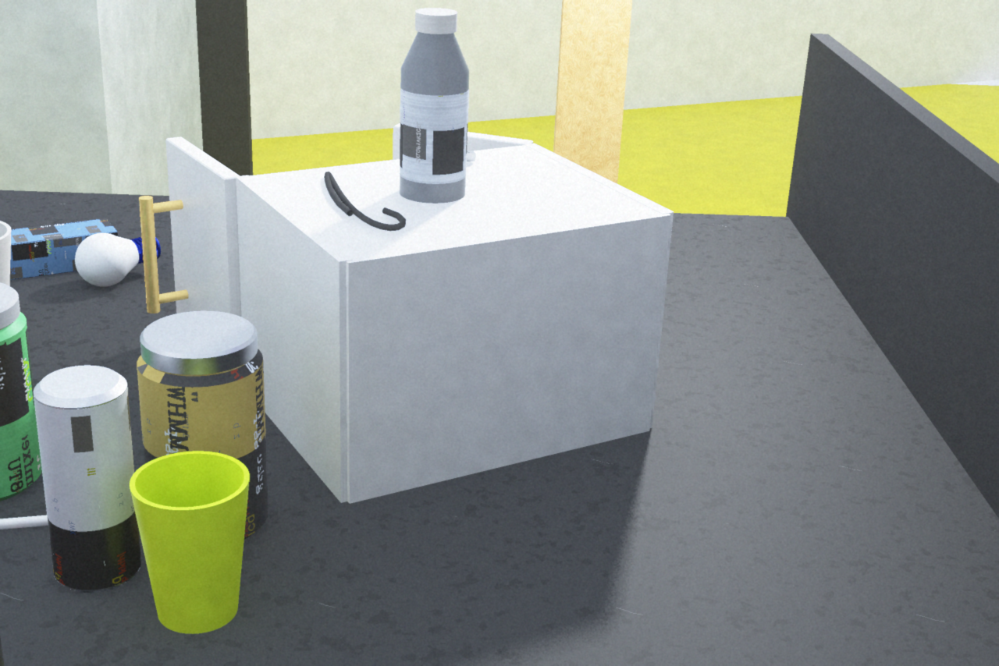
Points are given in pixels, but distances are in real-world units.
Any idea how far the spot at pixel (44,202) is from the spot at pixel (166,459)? approximately 80.8 centimetres
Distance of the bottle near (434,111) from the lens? approximately 93.3 centimetres
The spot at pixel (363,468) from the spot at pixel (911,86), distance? approximately 490.3 centimetres
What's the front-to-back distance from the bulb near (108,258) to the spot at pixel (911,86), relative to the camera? approximately 410.6 centimetres
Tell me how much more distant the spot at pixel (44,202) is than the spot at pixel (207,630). approximately 71.3 centimetres
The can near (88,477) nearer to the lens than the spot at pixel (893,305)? yes
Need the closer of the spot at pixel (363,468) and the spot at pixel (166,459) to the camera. the spot at pixel (166,459)
